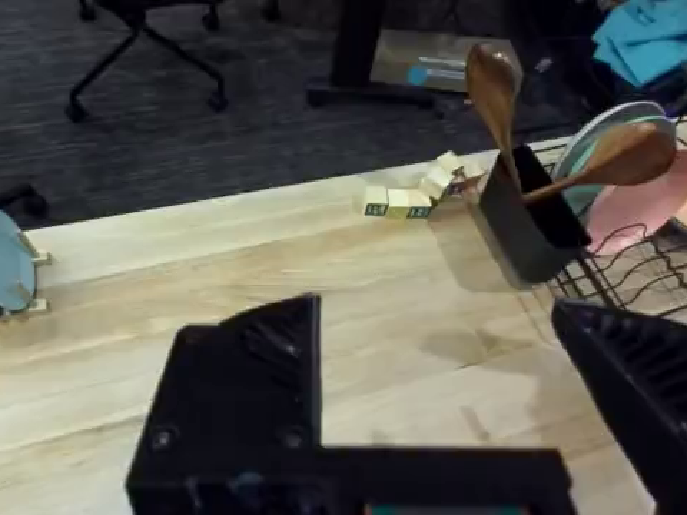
which is nearer, the surface at (12, 65) or the surface at (385, 23)
Answer: The surface at (12, 65)
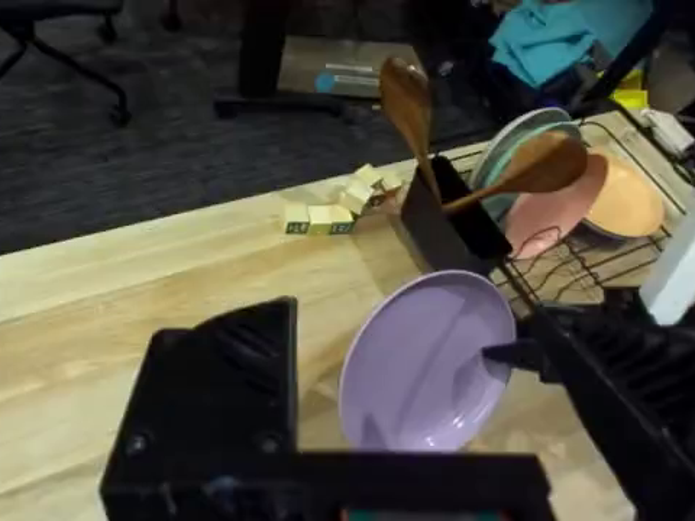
which is nearer, the surface at (139, 99) or the surface at (385, 251)
Answer: The surface at (385, 251)
